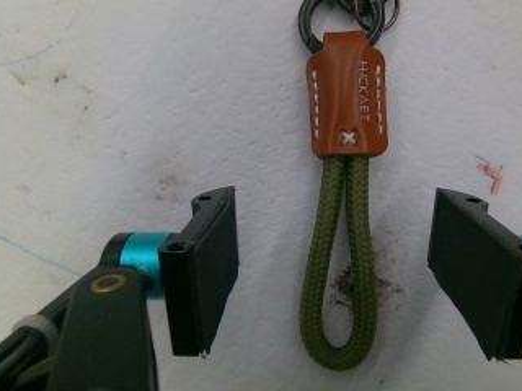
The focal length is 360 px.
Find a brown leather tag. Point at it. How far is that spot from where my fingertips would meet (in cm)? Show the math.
Where the fingertips would meet: pixel (330, 218), depth ≈ 11.4 cm
Brown leather tag: pixel (346, 87), depth ≈ 10.4 cm
Ahead = object depth − fingertip depth = 10.4 − 11.4 = -1.0 cm
Right of the fingertips ≈ 0.4 cm
Down from the fingertips ≈ -3.9 cm
Distance = √(ahead² + right² + down²) = √((-1.0)² + 0.4² + (-3.9)²) = 4.0 cm
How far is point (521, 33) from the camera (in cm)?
11.4
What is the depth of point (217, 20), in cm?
12.0
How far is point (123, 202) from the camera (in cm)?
12.2
